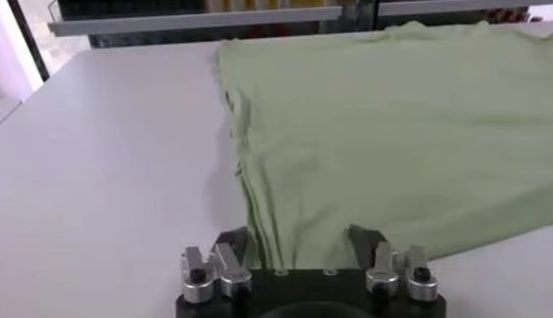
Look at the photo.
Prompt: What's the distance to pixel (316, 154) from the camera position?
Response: roughly 277mm

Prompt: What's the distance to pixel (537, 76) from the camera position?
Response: roughly 395mm

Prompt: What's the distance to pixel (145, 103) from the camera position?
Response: roughly 361mm

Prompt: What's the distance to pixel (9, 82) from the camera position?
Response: roughly 1595mm

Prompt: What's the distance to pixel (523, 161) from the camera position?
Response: roughly 267mm

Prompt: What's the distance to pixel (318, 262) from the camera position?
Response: roughly 230mm

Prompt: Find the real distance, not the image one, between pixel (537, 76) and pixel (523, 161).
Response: roughly 198mm

